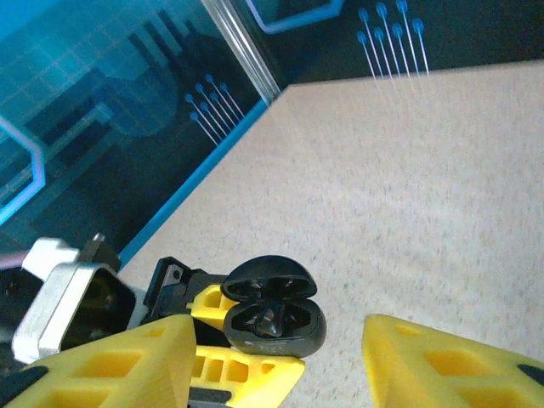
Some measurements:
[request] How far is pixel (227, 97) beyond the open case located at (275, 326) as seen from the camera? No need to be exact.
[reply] With the open case located at (275, 326) set to zero depth, pixel (227, 97) sits at 71 cm.
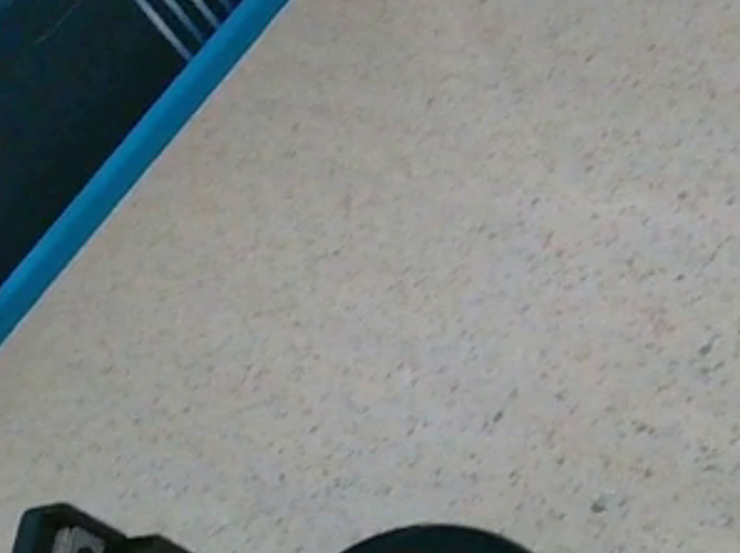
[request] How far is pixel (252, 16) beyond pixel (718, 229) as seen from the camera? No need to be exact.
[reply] With pixel (718, 229) set to zero depth, pixel (252, 16) sits at 42 cm.
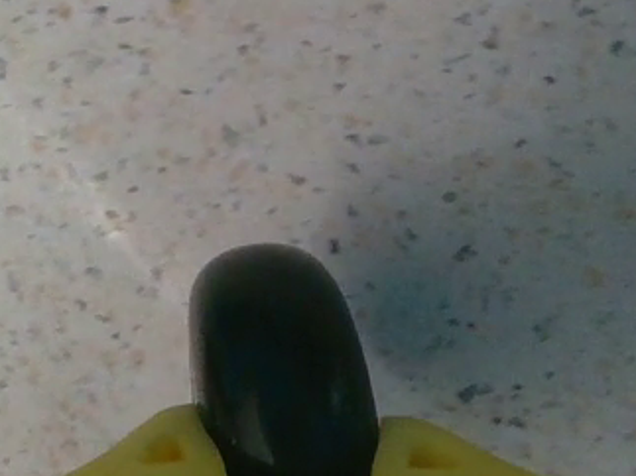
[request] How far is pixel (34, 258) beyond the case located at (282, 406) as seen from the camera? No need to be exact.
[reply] With the case located at (282, 406) set to zero depth, pixel (34, 258) sits at 8 cm.
